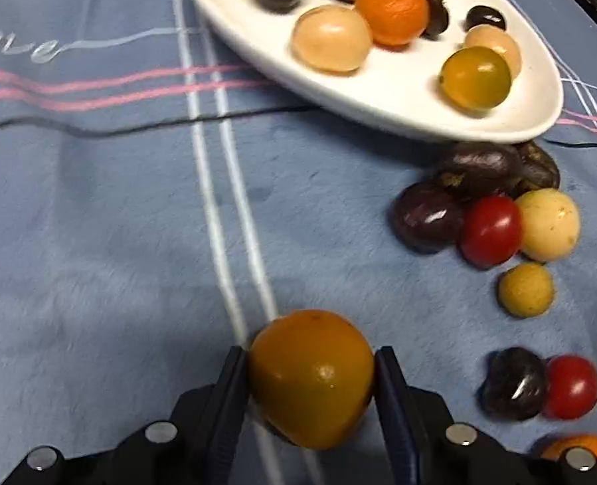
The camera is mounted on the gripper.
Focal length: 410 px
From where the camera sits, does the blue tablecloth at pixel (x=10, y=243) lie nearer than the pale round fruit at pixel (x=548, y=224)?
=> yes
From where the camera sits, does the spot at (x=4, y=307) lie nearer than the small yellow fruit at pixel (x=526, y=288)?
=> yes
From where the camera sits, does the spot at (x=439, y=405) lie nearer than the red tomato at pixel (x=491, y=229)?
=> yes
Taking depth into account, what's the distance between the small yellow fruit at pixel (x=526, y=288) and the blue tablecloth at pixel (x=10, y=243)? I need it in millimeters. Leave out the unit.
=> 216
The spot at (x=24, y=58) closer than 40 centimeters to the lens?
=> yes
